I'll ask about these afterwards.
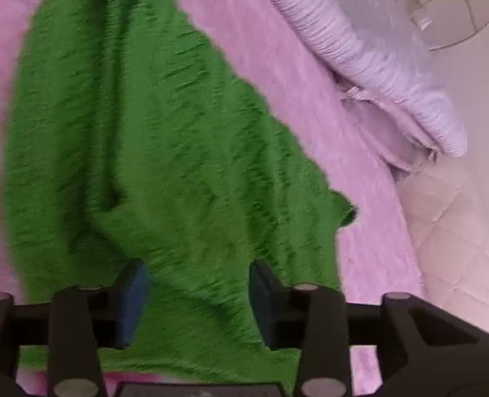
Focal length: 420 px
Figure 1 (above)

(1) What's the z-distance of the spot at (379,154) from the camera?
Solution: About 50.1in
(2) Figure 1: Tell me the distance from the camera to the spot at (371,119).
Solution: About 46.1in
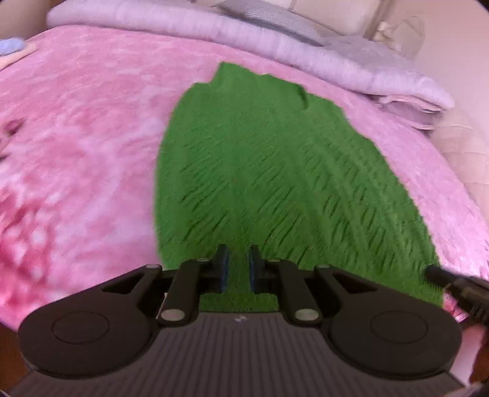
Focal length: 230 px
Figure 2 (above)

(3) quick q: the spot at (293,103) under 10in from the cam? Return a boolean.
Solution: False
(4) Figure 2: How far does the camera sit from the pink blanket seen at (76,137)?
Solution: About 8.4in
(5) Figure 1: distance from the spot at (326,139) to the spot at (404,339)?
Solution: About 29.1in
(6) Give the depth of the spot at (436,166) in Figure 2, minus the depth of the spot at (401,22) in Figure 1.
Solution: -24.0in
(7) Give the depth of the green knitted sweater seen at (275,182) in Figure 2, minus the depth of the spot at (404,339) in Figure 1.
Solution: 6.4in
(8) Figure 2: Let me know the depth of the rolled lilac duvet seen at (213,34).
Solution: About 24.1in
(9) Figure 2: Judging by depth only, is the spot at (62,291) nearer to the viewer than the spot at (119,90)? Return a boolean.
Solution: True
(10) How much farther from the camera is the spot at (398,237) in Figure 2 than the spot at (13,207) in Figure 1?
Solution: 3.4in
